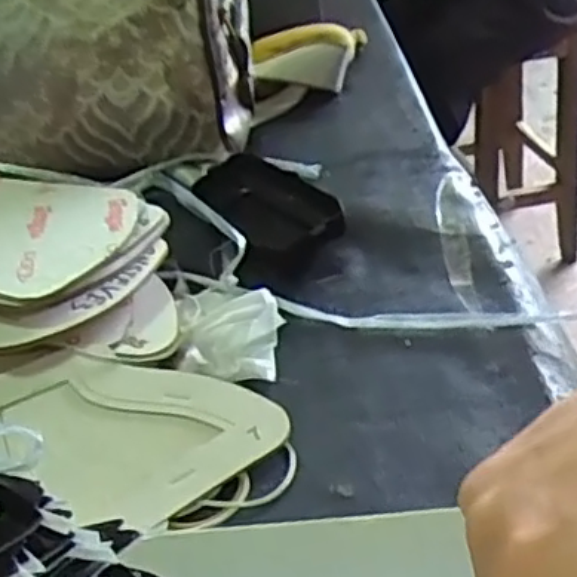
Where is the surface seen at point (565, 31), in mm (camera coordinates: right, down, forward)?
(535, -494, 1701)

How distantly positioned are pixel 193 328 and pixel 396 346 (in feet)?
0.344

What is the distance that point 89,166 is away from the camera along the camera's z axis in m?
0.601

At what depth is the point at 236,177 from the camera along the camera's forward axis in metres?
0.574

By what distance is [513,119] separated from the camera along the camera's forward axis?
6.937 ft

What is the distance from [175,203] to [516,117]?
1.701m

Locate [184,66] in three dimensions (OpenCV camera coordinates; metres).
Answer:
(-0.068, -0.144, 0.565)

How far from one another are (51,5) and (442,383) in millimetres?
384

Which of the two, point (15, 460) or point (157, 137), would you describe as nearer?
point (15, 460)

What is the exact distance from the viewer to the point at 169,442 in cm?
37.4

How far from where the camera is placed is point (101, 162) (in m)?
0.599

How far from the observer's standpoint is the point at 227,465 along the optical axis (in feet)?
1.204

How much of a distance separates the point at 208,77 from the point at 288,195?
3.69 inches

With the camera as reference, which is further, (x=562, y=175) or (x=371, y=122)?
(x=562, y=175)

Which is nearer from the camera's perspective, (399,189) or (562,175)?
(399,189)

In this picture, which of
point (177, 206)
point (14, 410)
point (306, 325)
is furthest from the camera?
point (177, 206)

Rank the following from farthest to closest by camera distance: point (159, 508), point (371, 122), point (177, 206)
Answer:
1. point (371, 122)
2. point (177, 206)
3. point (159, 508)

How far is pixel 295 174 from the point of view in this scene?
0.570m

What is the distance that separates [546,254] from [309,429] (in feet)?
5.998

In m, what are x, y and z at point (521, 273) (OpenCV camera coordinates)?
(0.130, -0.008, 0.485)

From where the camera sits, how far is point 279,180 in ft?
1.848

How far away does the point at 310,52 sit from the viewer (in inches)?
27.67

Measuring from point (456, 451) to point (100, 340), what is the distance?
18.2 cm
